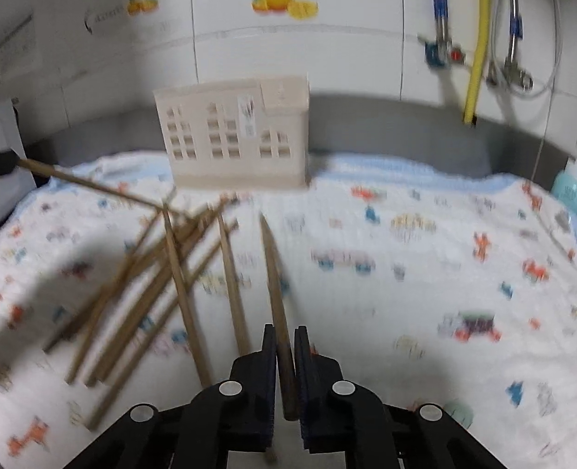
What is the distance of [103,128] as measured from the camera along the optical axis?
1.427 feet

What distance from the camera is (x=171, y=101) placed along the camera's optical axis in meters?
0.306

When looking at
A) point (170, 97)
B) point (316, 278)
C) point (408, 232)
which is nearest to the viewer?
point (316, 278)

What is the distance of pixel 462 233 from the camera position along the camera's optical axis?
278 mm

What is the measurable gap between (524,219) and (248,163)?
39.4 cm

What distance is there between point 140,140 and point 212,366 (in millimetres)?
442

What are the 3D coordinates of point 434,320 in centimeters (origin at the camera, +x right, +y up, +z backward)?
(11.1, -6.2, -18.7)

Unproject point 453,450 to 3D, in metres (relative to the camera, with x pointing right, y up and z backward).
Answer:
(0.044, -0.054, -0.048)

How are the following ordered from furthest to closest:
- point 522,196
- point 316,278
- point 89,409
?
point 522,196 > point 316,278 > point 89,409

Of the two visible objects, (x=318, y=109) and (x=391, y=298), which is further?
(x=318, y=109)

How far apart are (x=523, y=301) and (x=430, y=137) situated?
12.04 inches

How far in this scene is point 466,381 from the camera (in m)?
0.142

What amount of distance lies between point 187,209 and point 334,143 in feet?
0.823

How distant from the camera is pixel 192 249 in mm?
264

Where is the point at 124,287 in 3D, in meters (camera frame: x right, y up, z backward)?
(-0.147, -0.044, -0.222)

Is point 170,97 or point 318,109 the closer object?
point 170,97

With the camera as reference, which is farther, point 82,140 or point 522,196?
point 82,140

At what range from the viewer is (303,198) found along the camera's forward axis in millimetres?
342

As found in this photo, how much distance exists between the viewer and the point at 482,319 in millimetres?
182

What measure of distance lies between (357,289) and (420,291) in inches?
2.13

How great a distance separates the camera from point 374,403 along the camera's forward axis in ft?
0.225

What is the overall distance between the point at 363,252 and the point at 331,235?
0.038 metres

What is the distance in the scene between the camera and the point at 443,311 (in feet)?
0.631
